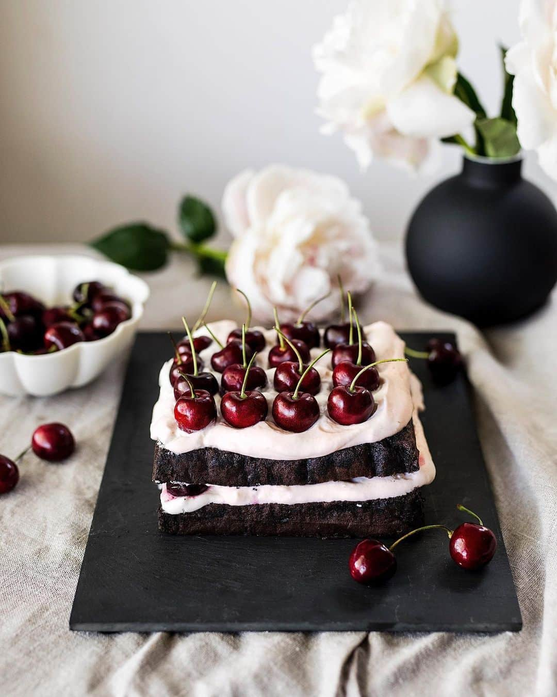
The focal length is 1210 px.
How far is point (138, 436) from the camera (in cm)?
79.4
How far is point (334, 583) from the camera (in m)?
0.671
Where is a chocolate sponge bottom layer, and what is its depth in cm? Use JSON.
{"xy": [302, 518], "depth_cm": 70.1}
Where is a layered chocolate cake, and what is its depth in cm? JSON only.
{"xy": [293, 461], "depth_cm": 68.4}
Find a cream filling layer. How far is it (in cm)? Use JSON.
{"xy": [322, 433], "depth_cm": 68.0}
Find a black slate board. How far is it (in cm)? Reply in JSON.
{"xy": [282, 566], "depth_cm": 68.5}
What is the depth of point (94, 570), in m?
0.681
